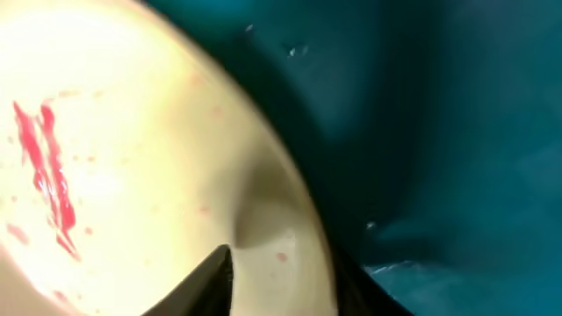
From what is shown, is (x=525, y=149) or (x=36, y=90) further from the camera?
(x=36, y=90)

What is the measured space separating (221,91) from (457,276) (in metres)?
0.090

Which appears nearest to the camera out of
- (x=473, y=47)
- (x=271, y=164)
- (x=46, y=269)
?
(x=473, y=47)

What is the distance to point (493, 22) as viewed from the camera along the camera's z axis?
0.062m

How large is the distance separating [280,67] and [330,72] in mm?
14

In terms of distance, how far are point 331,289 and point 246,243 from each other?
1.24 inches

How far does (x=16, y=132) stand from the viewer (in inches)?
4.51

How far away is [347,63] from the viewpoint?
0.241 ft

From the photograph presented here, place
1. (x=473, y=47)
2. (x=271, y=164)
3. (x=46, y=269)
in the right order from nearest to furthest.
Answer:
(x=473, y=47) < (x=271, y=164) < (x=46, y=269)

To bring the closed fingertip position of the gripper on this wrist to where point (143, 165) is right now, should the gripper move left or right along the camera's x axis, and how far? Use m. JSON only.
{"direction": "left", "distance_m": 0.047}

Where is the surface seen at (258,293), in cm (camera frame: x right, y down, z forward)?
(-0.7, 5.0, 10.4)

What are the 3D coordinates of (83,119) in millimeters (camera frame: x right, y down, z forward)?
(-69, -13, 101)

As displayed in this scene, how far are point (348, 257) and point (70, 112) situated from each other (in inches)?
4.20

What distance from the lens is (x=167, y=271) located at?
11.3 cm

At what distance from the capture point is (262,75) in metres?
0.080

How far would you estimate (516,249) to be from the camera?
78 millimetres

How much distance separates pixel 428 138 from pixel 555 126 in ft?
0.086

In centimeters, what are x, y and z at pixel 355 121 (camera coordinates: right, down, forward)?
(2.1, -1.0, 7.8)

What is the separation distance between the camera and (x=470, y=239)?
0.265 feet

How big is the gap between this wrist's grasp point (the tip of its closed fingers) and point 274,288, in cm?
1.4

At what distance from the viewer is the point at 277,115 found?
0.083m

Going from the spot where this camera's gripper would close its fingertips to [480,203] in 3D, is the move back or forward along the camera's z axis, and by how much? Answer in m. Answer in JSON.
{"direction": "back", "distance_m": 0.019}

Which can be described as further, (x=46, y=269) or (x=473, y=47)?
(x=46, y=269)

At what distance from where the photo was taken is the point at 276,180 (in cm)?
8.8

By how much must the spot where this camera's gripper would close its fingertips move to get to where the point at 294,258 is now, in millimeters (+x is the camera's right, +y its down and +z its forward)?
(6, -1, 0)

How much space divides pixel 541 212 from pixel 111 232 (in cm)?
14.4

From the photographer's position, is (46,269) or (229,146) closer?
(229,146)
